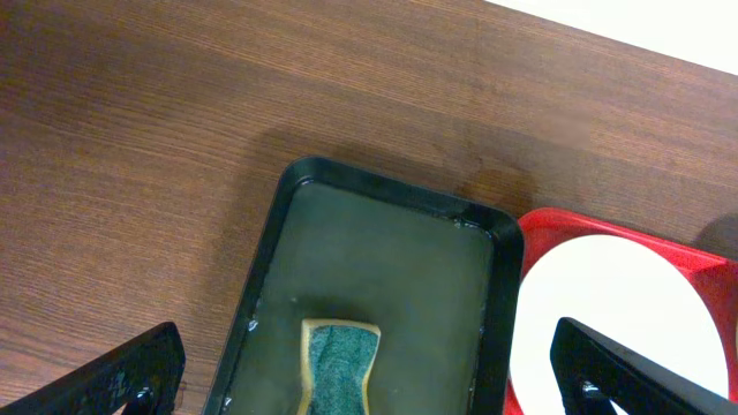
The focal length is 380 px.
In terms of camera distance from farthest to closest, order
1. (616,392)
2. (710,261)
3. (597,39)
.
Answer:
(597,39) > (710,261) > (616,392)

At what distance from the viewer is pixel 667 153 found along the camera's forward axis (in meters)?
0.379

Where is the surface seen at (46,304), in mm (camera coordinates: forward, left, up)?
(258, 226, -68)

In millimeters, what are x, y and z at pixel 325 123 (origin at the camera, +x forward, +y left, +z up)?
(328, 39, 74)

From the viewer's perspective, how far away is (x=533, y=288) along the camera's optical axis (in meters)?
0.311

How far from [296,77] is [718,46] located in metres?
0.447

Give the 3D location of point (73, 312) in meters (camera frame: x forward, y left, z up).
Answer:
(0.259, 0.208, -0.074)

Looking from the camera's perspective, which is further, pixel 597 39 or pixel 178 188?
pixel 597 39

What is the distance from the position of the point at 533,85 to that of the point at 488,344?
255 millimetres

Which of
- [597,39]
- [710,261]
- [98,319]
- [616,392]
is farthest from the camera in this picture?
[597,39]

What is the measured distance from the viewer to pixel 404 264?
303 millimetres

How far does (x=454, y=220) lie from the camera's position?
317 millimetres

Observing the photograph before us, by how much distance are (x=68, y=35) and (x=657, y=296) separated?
21.91 inches

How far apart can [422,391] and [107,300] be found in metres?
0.238

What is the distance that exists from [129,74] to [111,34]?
1.73 inches

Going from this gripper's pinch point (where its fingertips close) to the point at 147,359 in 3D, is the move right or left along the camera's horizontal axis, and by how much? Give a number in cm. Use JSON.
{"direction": "left", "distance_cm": 4.7}

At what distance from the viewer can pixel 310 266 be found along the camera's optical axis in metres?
0.291

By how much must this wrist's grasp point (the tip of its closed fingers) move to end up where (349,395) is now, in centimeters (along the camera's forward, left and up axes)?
(15.2, 1.3, -9.1)

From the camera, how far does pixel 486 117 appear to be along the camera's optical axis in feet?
1.171

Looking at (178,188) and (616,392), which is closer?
(616,392)

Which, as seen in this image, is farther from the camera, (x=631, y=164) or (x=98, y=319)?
(x=631, y=164)

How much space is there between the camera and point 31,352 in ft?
0.819

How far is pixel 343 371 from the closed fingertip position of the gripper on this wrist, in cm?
17.5

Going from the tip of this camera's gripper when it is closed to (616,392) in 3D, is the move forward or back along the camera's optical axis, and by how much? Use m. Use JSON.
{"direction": "back", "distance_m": 0.023}

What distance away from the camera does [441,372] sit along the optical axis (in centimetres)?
28.5

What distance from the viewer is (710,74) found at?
420 mm

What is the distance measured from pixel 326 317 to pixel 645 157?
1.148 ft
